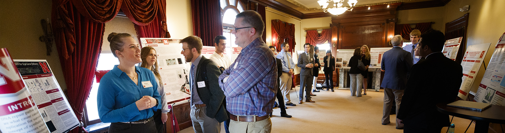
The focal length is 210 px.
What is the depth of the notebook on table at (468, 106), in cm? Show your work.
Edge pixels: (450, 103), (488, 107)
Real size: about 27.4 cm
Size in the image = sqrt((488 - 450)^2 + (107 - 103)^2) = 38 px
Distance from the camera = focal length * real size / size in the image = 210 * 27.4 / 38 = 151.4 cm
